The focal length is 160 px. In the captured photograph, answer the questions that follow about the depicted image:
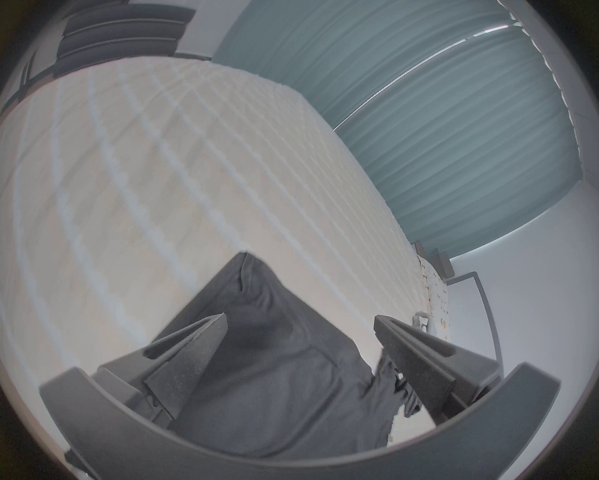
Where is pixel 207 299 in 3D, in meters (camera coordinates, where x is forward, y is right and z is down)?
(0.152, -0.097, 0.063)

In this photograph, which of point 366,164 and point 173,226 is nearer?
point 173,226

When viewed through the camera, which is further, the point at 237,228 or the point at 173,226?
the point at 237,228

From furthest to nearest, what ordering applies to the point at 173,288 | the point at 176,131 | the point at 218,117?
the point at 218,117, the point at 176,131, the point at 173,288

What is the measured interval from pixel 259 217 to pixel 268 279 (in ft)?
0.334

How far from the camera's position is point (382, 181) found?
1275mm

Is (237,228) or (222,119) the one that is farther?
(222,119)

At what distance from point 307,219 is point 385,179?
127.2cm

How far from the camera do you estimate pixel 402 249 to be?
33.99 inches

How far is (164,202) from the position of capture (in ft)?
0.509

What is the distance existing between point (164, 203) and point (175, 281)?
92 millimetres

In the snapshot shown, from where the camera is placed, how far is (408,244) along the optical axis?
3.460ft

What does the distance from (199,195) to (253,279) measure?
13.2cm

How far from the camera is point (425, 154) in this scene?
98.8 centimetres

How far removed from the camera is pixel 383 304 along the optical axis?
421 mm

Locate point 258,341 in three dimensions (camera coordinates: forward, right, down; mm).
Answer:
(165, -46, 117)

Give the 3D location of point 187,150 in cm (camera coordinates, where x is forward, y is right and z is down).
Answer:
(19.6, -17.0, -13.7)

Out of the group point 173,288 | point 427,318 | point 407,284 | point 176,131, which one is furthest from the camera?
point 407,284

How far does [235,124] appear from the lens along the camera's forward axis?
0.294 m

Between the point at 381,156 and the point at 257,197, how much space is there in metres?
1.329

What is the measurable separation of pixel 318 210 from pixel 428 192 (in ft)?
4.475

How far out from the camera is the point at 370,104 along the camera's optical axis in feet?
3.130

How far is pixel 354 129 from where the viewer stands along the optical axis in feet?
3.679
